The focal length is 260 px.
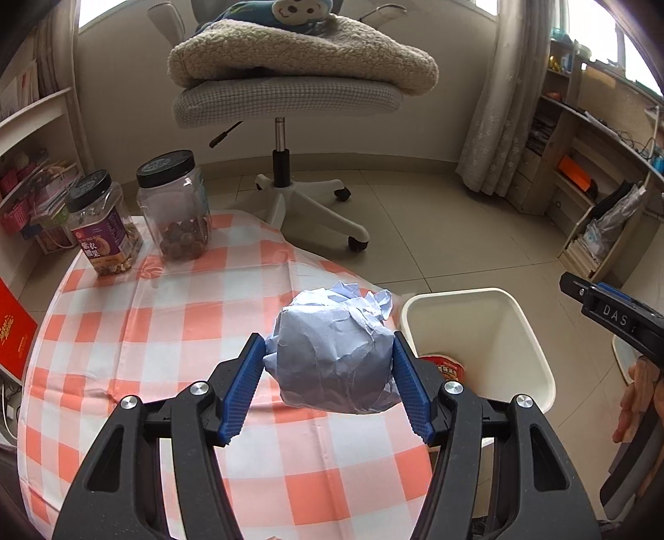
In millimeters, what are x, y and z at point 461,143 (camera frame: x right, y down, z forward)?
(780, -761, 1189)

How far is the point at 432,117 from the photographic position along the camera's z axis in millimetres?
1073

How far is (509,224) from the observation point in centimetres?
103.1

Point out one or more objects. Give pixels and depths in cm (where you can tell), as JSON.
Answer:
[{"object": "swivel chair", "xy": [286, 100], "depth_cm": 34.0}, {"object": "purple label", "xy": [106, 231]}, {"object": "counter", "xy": [166, 332], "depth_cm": 28.2}, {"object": "fleece blanket", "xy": [303, 52]}, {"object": "bin", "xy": [535, 357], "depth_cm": 28.0}]

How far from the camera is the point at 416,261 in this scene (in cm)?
79.0

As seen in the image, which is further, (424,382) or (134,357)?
(134,357)

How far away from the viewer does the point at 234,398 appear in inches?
2.93

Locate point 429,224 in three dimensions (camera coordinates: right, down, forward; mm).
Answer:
(407, -200, 942)

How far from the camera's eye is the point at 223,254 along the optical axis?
15.20 inches

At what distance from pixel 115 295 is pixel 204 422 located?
0.396 m

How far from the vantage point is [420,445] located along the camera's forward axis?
21.0 centimetres

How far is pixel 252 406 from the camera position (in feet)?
0.767

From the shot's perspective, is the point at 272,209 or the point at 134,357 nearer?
the point at 134,357

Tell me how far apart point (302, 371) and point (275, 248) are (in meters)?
0.314

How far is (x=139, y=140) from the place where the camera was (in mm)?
861

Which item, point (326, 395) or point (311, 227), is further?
point (311, 227)

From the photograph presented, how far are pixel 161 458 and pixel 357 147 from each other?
134.0 centimetres

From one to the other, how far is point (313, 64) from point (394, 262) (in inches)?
23.63
